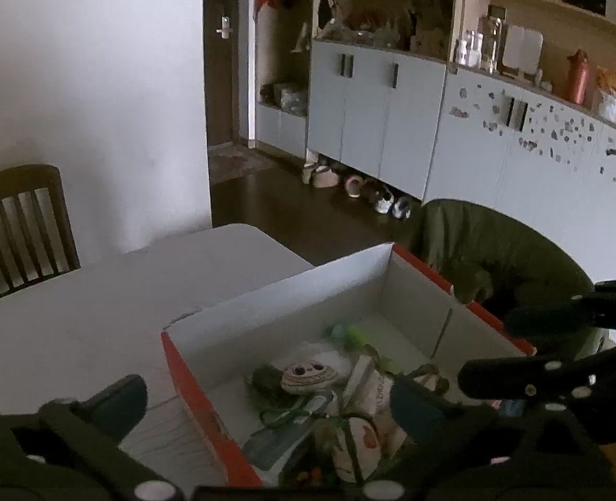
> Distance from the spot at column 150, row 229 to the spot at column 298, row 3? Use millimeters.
2071
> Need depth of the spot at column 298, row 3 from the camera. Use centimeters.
234.8
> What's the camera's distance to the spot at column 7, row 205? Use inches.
31.7
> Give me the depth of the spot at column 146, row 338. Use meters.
0.411
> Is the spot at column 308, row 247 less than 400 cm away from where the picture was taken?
Yes.
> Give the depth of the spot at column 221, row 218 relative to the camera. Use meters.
2.096
